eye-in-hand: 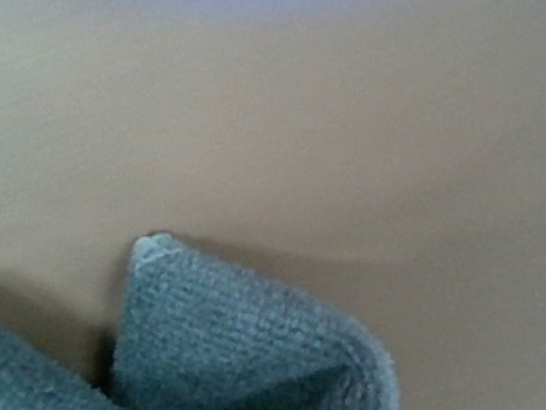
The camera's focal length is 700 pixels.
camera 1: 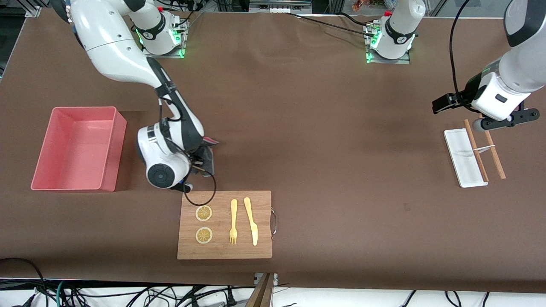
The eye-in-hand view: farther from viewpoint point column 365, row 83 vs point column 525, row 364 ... point column 525, row 364
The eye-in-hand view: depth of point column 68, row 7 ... 12.5cm
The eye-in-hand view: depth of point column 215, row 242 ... 14.5cm
